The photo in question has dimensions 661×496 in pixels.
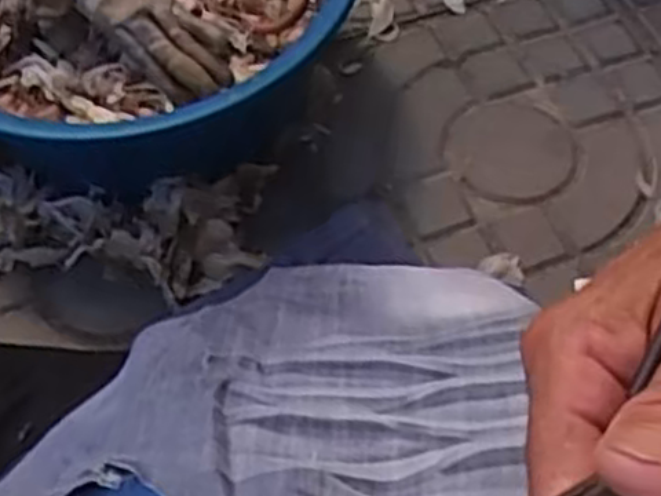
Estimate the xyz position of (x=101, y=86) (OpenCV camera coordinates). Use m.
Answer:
(-0.159, -0.112, 0.665)

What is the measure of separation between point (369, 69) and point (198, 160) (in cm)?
16.1

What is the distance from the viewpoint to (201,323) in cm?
38.6

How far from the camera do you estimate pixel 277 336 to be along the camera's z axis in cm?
39.2

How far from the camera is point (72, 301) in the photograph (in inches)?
26.44

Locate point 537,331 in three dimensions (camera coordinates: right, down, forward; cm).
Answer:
(5.2, 2.1, 25.2)

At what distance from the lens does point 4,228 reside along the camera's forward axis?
0.69m

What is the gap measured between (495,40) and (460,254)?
0.19 metres

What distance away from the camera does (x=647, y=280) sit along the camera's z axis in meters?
0.24

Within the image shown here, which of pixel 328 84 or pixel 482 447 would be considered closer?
pixel 482 447

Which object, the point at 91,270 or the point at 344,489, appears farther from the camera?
the point at 91,270

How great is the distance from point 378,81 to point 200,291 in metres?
0.22

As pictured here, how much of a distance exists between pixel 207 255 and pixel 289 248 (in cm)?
5.8

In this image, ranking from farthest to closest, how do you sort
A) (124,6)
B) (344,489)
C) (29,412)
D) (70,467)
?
1. (124,6)
2. (29,412)
3. (70,467)
4. (344,489)

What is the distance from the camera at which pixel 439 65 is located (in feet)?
2.51

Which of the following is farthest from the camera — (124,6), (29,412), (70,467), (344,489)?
(124,6)

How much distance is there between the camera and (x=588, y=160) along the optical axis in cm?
71.1

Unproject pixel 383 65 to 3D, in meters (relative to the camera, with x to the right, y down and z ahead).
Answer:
(0.042, -0.144, 0.767)

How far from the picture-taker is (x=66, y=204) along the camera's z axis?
2.238ft

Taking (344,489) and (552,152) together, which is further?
(552,152)

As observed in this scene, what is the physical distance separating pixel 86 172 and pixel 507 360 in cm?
39.9

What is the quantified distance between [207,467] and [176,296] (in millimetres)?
366

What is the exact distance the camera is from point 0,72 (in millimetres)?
683
